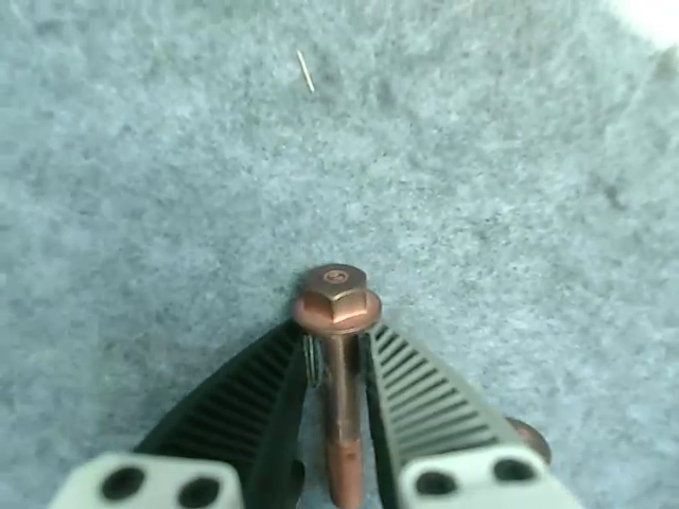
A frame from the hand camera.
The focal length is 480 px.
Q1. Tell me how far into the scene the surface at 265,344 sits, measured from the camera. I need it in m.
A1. Looks like 0.109 m.

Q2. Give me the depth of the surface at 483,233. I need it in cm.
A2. The camera is 11.9 cm from the surface at 483,233.

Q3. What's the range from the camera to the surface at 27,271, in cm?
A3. Looks like 11.3 cm.

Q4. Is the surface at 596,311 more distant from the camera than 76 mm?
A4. yes

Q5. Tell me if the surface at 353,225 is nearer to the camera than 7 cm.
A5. no

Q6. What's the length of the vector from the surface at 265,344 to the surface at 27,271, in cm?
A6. About 5.9 cm.

